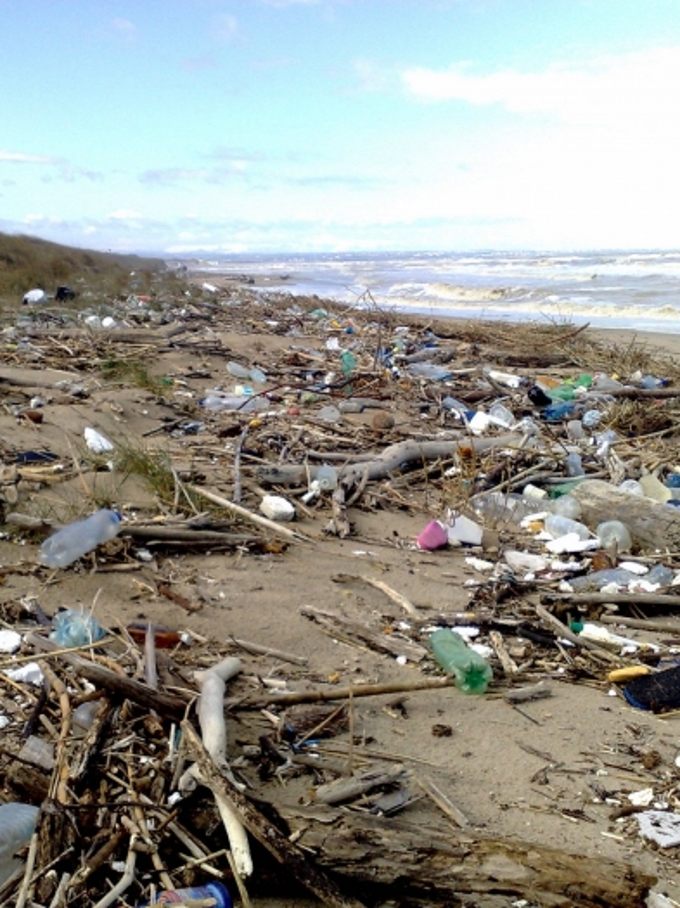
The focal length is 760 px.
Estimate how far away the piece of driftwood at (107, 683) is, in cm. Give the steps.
Edges: (27, 641), (187, 710)
True span ≈ 41.8 cm
Span in pixels = √((187 - 27)² + (710 - 641)²) = 174 px
Distance = focal length · true span / span in pixels = 760 · 41.8 / 174 = 182.6 cm
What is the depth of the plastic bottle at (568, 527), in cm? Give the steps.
Edges: (545, 530), (592, 533)
True span ≈ 22.7 cm
Span in pixels = √((592 - 545)² + (533 - 530)²) = 47 px
Distance = focal length · true span / span in pixels = 760 · 22.7 / 47 = 367.1 cm
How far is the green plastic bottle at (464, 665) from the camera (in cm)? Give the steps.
Edges: (430, 634), (487, 688)
True span ≈ 24.5 cm
Span in pixels = √((487 - 430)² + (688 - 634)²) = 79 px
Distance = focal length · true span / span in pixels = 760 · 24.5 / 79 = 235.7 cm
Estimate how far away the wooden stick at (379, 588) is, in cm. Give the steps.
Edges: (334, 574), (420, 614)
True span ≈ 37.3 cm
Span in pixels = √((420 - 334)² + (614 - 574)²) = 95 px
Distance = focal length · true span / span in pixels = 760 · 37.3 / 95 = 298.4 cm
